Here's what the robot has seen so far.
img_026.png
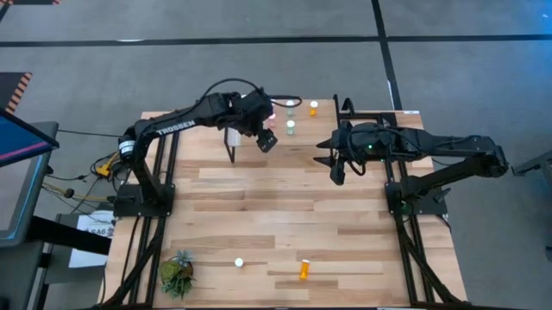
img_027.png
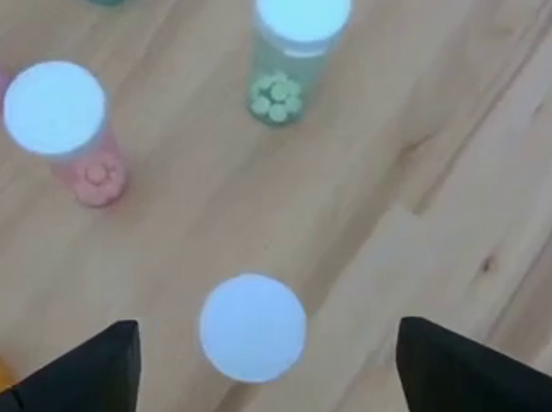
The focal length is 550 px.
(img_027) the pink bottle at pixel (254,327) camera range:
13 cm
